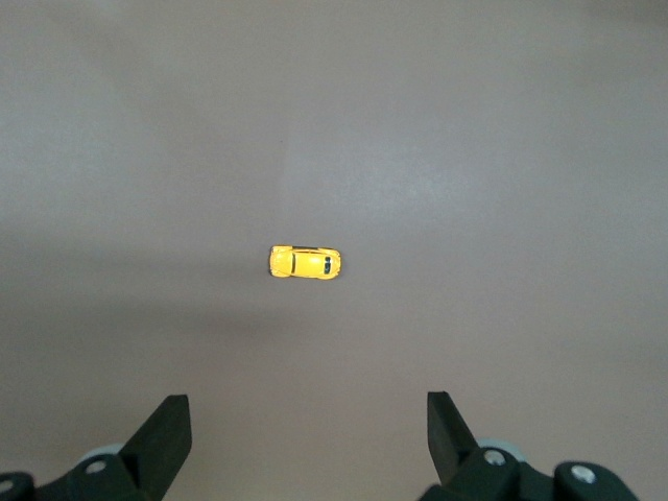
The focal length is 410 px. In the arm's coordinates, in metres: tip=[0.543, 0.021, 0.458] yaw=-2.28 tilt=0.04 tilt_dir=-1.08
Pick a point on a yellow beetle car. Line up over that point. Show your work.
Yellow beetle car: at (318, 263)
Spot straight below the gripper: (322, 270)
Error right in the image ≈ -0.005 m
Error up in the image ≈ 0.010 m
Image right, in the arm's axes = (cos(yaw), sin(yaw)) = (cos(-2.28), sin(-2.28)) = (-0.651, -0.759)
Image up, in the arm's axes = (-sin(yaw), cos(yaw)) = (0.759, -0.651)
Move = error right × image right + error up × image up = -0.005 × (-0.651, -0.759) + 0.010 × (0.759, -0.651) = (0.011, -0.003) m
New position = tip + move = (0.543, 0.021) + (0.011, -0.003) = (0.554, 0.018) m
Length of the move = √(0.011² + (-0.003)²) = 0.011 m
Lined up to begin with (within 0.02 m)? 0.011 < 0.02, so yes
